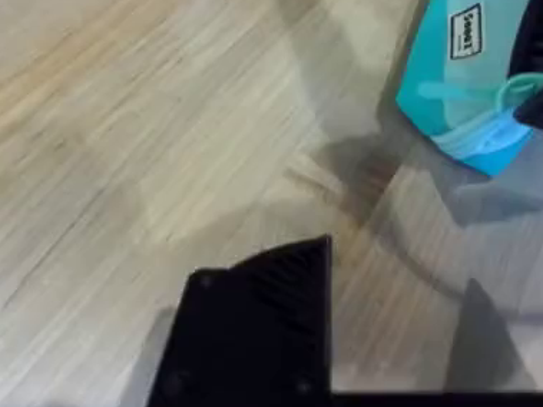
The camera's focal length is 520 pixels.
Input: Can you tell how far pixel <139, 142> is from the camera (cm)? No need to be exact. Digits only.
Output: 23
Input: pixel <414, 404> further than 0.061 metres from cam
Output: yes
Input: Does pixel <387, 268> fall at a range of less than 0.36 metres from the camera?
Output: yes
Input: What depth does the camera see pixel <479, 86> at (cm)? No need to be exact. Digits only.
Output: 24
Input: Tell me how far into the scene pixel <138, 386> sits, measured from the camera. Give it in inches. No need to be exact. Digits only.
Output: 8
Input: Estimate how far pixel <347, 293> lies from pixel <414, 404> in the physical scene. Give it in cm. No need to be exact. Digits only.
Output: 13
